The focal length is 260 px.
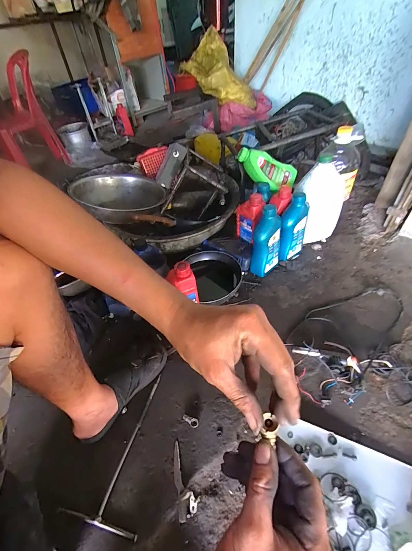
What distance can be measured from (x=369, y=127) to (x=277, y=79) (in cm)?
61.5

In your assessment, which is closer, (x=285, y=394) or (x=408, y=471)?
(x=285, y=394)

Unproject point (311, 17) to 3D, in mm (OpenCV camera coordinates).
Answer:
(517, -1262, 1314)

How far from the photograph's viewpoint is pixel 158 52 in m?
2.023

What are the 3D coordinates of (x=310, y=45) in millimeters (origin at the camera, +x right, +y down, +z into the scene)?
(538, -1181, 1374)

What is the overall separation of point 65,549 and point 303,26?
2.120 m

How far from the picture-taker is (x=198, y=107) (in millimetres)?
1550

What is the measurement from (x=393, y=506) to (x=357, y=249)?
75.8cm

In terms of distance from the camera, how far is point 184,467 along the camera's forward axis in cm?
54.0

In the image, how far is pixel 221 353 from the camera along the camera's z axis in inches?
9.57

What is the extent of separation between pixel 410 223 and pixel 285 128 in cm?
92.0

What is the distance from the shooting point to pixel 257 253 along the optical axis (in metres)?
0.895

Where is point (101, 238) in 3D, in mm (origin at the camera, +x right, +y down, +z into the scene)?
(-120, -41, 293)

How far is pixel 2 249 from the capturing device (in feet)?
0.868

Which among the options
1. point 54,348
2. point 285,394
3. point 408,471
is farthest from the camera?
point 408,471

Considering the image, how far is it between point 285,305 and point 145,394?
19.53 inches

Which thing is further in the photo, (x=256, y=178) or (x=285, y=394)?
(x=256, y=178)

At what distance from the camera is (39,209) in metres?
0.267

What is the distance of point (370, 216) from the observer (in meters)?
1.085

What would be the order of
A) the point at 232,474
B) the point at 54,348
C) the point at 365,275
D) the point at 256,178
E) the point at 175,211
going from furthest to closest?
the point at 175,211
the point at 256,178
the point at 365,275
the point at 54,348
the point at 232,474

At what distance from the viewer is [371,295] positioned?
2.615 feet

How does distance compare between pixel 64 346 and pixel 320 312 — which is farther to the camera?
pixel 320 312

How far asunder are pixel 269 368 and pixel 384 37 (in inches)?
64.54
